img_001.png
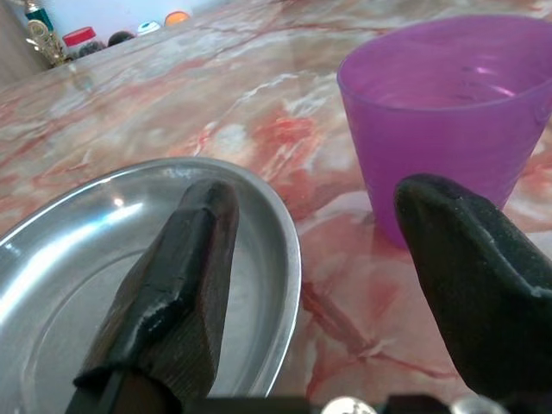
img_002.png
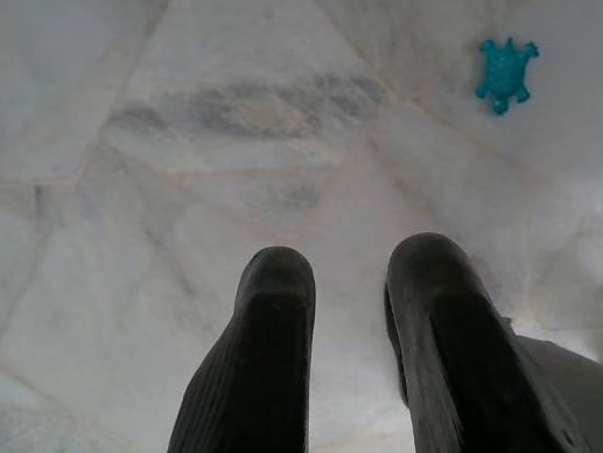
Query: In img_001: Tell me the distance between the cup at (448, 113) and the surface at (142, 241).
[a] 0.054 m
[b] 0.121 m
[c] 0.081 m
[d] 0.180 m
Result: [d] 0.180 m
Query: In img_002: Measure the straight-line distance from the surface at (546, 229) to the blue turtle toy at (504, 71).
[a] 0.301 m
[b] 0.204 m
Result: [b] 0.204 m
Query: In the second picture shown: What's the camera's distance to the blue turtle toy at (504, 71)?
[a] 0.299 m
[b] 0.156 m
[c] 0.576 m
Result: [c] 0.576 m
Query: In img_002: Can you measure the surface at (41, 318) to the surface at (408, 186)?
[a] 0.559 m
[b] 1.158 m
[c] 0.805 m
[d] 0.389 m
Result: [a] 0.559 m
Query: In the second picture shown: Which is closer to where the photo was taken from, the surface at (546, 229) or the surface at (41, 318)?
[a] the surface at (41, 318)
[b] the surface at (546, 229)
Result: [b] the surface at (546, 229)
